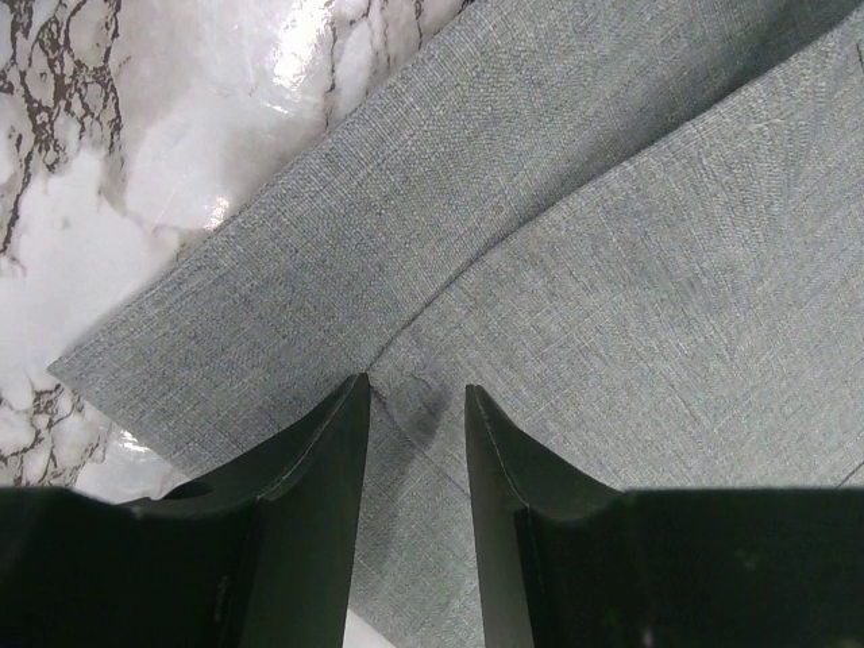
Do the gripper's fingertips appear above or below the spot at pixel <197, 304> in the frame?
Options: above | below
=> below
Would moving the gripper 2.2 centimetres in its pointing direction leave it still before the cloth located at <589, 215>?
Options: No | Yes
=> Yes
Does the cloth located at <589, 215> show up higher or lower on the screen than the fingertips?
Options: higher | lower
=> higher
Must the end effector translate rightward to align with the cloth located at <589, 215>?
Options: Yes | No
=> Yes
